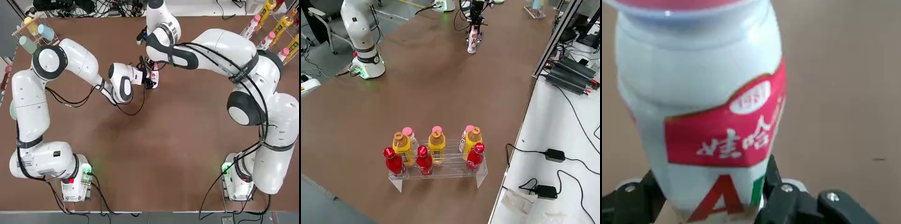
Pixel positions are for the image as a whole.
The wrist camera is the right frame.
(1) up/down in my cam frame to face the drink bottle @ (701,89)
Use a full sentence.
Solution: As shown by the wrist cam, the gripper reaches the drink bottle @ (701,89) in aim by moving up.
